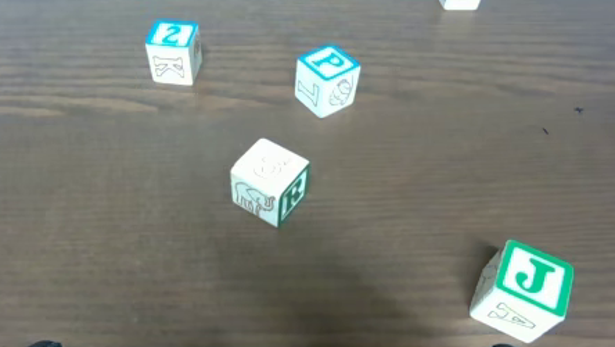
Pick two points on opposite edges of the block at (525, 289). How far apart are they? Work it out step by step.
Physical span ≈ 4.0 cm
Endpoints: (507, 333), (541, 252)
Span in pixels = √((541 − 507)² + (333 − 252)²) = 88 px
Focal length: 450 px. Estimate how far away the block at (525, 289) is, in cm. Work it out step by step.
Depth = focal length × physical span ÷ span in pixels = 450 × 4.0 ÷ 88 = 20.5 cm
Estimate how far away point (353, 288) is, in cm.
22.4
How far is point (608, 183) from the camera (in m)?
0.27
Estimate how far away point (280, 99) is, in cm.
30.7
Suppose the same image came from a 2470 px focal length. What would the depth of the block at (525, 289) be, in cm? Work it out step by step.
Depth = focal length × physical span ÷ span in pixels = 2470 × 4.0 ÷ 88 = 112.3 cm
